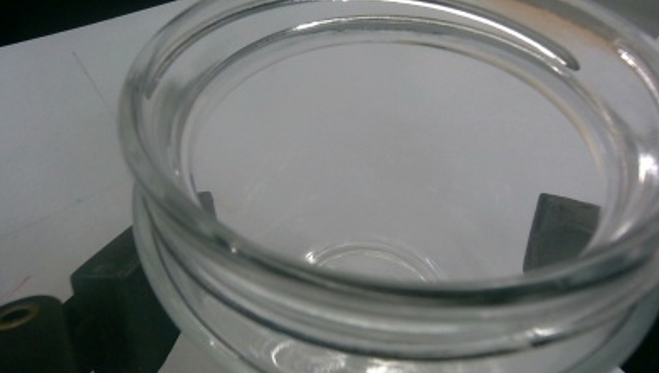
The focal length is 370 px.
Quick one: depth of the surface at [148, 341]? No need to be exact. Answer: The surface at [148, 341] sits about 7 cm away.
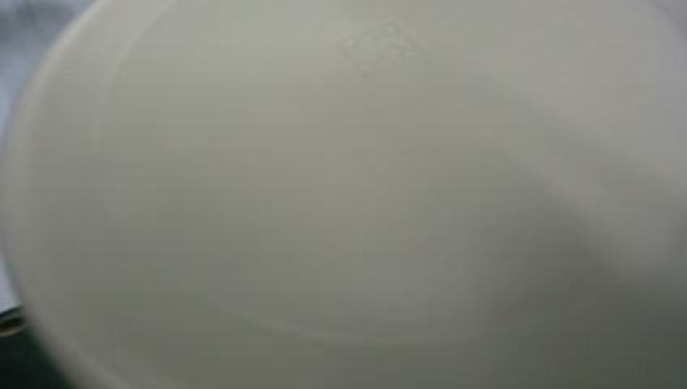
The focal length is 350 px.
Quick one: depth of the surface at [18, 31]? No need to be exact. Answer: The surface at [18, 31] sits about 26 cm away.
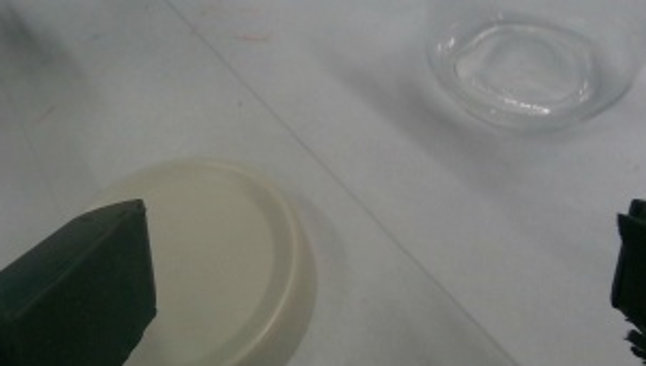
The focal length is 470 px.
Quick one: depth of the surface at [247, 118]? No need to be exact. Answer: The surface at [247, 118] sits about 20 cm away.
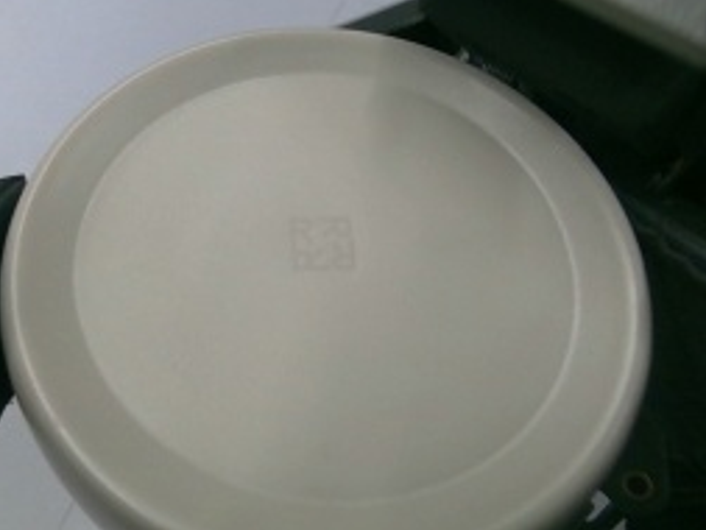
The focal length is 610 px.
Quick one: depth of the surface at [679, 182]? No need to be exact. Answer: The surface at [679, 182] sits about 12 cm away.
